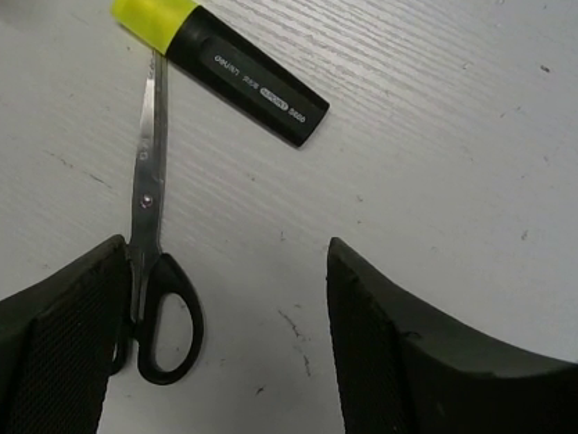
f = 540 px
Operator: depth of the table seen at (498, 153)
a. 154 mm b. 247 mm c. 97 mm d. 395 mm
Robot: b.
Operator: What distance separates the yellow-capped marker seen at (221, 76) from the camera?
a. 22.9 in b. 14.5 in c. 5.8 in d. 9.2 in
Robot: d.
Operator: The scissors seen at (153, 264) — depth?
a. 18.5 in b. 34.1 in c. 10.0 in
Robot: c.
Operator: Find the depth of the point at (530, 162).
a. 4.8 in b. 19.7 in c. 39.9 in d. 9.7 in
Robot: d.
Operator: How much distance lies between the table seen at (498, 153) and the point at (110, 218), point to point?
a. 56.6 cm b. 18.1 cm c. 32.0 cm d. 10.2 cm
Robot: b.
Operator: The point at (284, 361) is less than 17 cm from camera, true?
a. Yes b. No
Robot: b.
